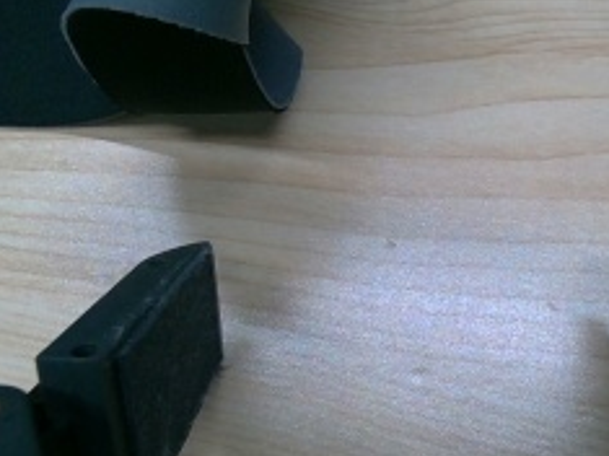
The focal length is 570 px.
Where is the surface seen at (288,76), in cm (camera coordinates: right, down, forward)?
(-0.3, -3.6, 13.7)

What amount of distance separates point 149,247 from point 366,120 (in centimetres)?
5.6

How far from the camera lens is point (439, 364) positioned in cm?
10.4

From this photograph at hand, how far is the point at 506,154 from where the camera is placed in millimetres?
124

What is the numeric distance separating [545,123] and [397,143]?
0.035m

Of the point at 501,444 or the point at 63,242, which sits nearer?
the point at 501,444

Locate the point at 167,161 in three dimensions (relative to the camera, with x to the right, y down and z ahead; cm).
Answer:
(-3.0, -1.5, 13.3)

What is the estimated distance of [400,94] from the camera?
0.136 meters

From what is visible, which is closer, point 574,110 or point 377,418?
point 377,418

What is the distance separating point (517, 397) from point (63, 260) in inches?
3.72

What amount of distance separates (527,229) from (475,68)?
0.046 meters

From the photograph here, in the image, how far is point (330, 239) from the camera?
119 mm

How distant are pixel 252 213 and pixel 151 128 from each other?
35mm

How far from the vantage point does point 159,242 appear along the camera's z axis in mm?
122

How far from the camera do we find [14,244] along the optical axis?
0.126m

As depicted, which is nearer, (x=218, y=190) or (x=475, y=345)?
(x=475, y=345)

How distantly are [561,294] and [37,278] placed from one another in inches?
4.17

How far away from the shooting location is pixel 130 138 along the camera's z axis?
0.450 feet

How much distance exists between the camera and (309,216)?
0.400 feet

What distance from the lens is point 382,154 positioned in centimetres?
12.7

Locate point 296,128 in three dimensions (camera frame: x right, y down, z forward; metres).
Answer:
(-0.001, -0.023, 0.134)
